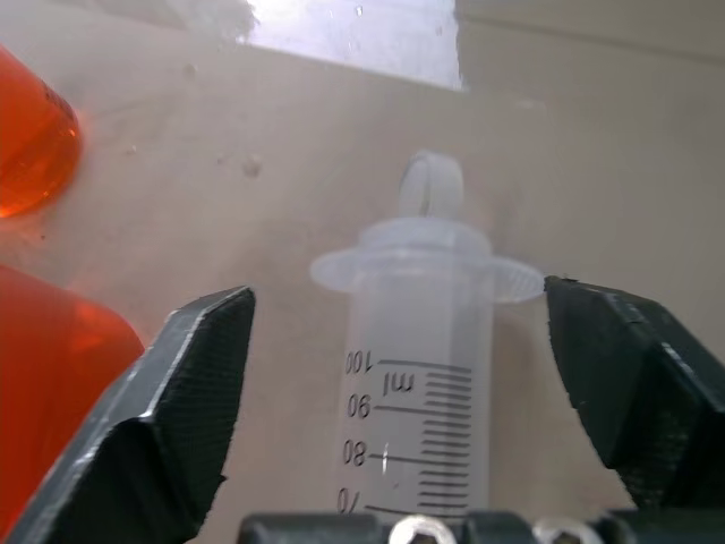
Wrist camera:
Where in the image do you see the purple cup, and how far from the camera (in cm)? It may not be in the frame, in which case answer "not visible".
not visible
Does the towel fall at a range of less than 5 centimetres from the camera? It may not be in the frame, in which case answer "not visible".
not visible
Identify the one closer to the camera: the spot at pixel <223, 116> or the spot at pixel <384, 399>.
The spot at pixel <384, 399>.
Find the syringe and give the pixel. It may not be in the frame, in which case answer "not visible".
<423, 373>
